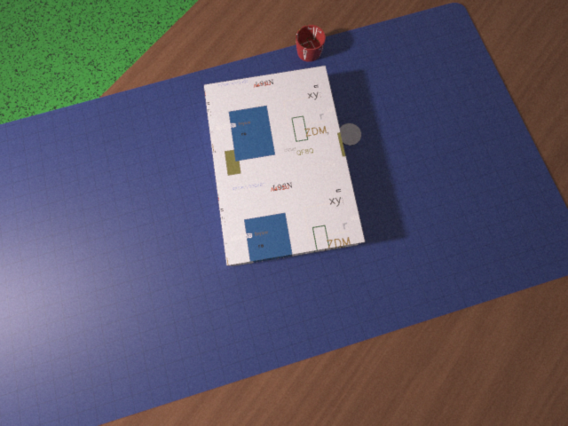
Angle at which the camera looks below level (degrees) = 78
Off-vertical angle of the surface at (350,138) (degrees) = 90
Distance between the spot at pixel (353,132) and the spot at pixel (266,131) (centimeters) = 10
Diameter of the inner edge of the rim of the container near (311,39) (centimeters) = 3
